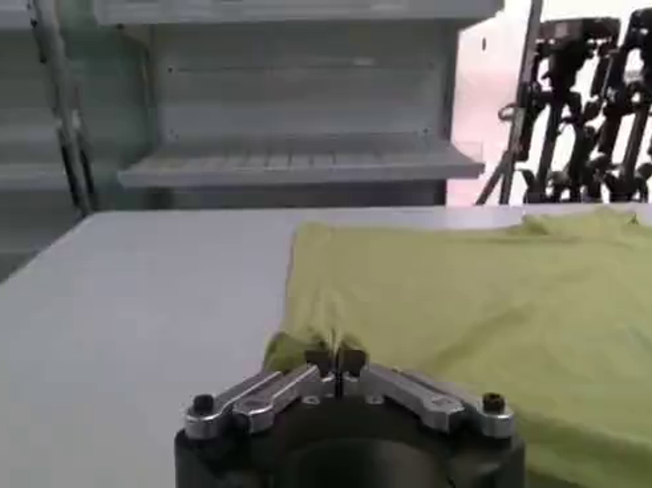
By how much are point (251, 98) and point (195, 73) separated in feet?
0.59

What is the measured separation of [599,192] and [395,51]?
730mm

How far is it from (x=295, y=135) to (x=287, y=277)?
1036 mm

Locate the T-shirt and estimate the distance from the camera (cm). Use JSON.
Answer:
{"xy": [519, 312], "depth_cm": 37.6}

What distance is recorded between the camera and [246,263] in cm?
46.4

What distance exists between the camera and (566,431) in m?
0.25

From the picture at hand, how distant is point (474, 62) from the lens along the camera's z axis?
1.39m

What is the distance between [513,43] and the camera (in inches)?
54.73

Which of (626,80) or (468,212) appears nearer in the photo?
(468,212)

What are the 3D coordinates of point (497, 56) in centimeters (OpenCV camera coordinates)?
(53.8, -59.2, 140.5)

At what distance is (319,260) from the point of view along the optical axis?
46.6 cm

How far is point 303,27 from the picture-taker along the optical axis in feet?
4.20

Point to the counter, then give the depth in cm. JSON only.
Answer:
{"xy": [106, 332], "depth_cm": 34.9}

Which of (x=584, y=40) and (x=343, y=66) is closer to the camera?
(x=584, y=40)

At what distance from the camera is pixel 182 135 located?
4.496 feet

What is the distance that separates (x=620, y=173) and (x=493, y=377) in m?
1.24

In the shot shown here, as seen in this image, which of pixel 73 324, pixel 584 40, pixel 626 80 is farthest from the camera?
pixel 626 80

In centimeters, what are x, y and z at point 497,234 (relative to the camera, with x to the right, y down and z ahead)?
(20.5, -1.2, 53.4)

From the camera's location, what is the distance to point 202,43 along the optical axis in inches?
50.37
